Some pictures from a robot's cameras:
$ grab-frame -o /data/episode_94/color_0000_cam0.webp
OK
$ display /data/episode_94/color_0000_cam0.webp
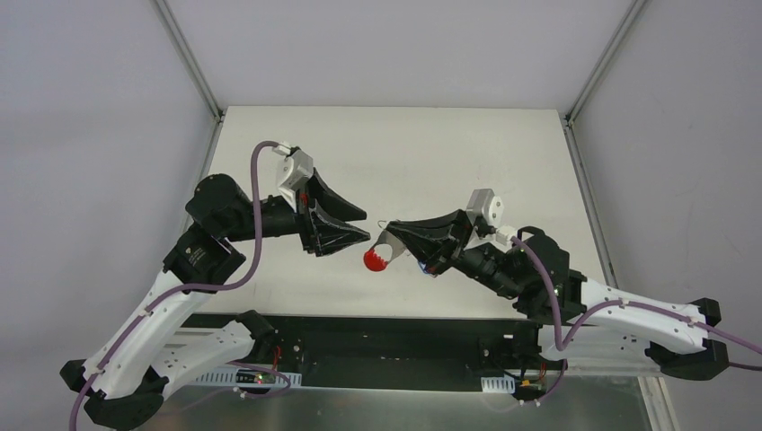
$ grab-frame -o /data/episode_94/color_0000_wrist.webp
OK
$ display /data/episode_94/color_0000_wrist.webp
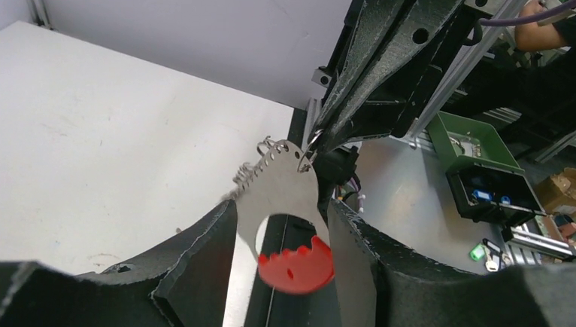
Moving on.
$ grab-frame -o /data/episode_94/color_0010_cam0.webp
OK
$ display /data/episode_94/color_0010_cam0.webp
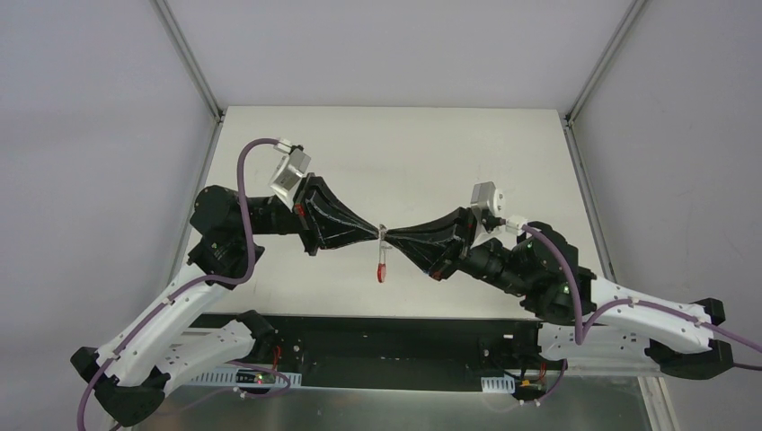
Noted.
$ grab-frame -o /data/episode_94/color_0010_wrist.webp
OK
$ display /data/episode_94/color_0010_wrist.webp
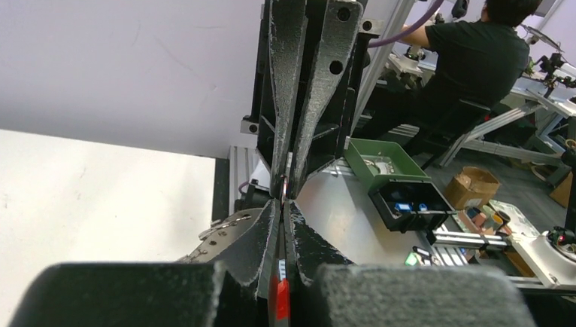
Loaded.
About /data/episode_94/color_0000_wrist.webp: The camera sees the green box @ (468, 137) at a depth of 38 inches.
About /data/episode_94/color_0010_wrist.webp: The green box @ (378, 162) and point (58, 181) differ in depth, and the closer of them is point (58, 181).
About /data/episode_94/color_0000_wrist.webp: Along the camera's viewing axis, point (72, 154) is 23 inches out.
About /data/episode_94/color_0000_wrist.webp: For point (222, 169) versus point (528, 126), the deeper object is point (528, 126).
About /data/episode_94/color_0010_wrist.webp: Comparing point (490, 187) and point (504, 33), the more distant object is point (490, 187).
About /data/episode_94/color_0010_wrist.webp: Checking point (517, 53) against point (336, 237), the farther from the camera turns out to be point (517, 53).
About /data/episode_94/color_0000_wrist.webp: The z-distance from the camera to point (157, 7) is 30 inches.
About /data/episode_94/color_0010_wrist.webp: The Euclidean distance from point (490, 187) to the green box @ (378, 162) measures 72 inches.
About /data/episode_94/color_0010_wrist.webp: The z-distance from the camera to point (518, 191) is 117 inches.
